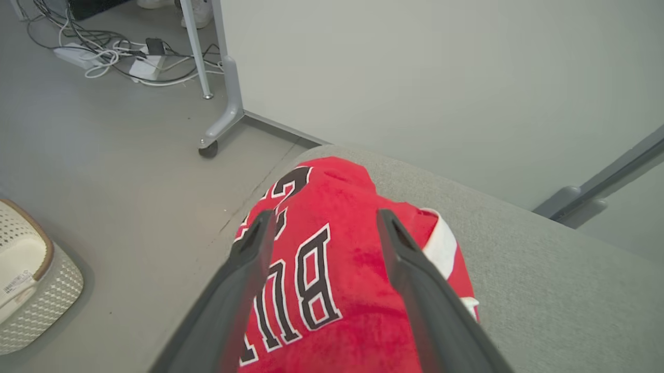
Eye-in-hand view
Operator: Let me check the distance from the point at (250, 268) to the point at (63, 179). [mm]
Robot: 934 mm
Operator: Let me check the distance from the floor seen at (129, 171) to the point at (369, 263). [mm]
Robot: 827 mm
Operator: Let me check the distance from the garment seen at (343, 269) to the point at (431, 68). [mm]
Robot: 513 mm
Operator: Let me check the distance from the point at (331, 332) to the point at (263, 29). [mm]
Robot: 663 mm
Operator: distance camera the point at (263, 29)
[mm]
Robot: 585 mm
